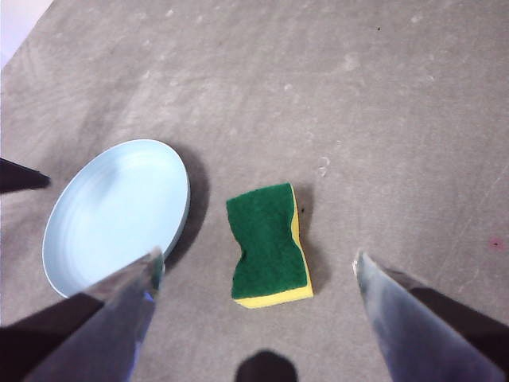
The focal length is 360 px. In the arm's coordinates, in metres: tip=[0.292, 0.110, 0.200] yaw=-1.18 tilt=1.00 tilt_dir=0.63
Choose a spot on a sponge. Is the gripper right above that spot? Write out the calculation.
Sponge: at (266, 243)
Spot straight below the gripper: (340, 350)
Error right in the picture ≈ -0.047 m
Error up in the picture ≈ 0.080 m
Picture right, in the arm's axes = (cos(yaw), sin(yaw)) = (cos(-1.18), sin(-1.18)) = (0.381, -0.925)
Picture up, in the arm's axes = (-sin(yaw), cos(yaw)) = (0.925, 0.381)
Move = error right * picture right + error up * picture up = -0.047 * (0.381, -0.925) + 0.080 * (0.925, 0.381) = (0.056, 0.074) m
Target = tip + move = (0.292, 0.110) + (0.056, 0.074) = (0.348, 0.184) m
Length of the move = sqrt(0.056^2 + 0.074^2) = 0.093 m
Lined up (within 0.02 m)? 0.093 >= 0.02, so no
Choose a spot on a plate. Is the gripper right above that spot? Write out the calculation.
Plate: at (110, 214)
Spot straight below the gripper: (340, 350)
Error right in the picture ≈ -0.256 m
Error up in the picture ≈ 0.163 m
Picture right, in the arm's axes = (cos(yaw), sin(yaw)) = (cos(-1.18), sin(-1.18)) = (0.381, -0.925)
Picture up, in the arm's axes = (-sin(yaw), cos(yaw)) = (0.925, 0.381)
Move = error right * picture right + error up * picture up = -0.256 * (0.381, -0.925) + 0.163 * (0.925, 0.381) = (0.053, 0.299) m
Target = tip + move = (0.292, 0.110) + (0.053, 0.299) = (0.345, 0.409) m
Length of the move = sqrt(0.053^2 + 0.299^2) = 0.304 m
Lined up (within 0.02 m)? 0.304 >= 0.02, so no
